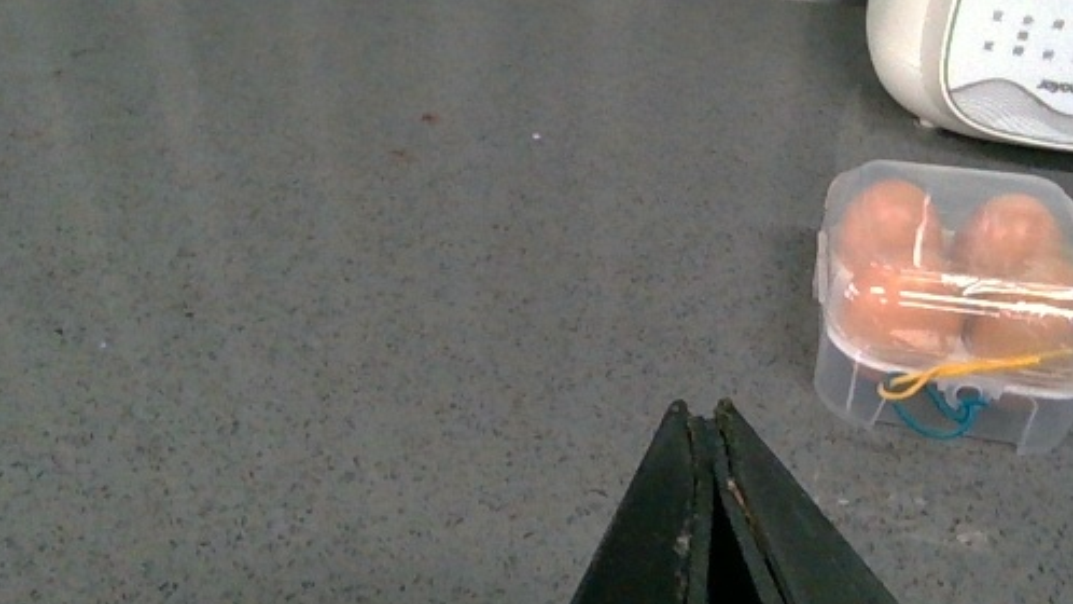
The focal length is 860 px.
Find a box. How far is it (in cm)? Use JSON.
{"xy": [968, 294], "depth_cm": 29.5}
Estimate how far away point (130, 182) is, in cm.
43.8
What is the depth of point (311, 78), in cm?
55.4
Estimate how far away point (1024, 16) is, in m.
0.44
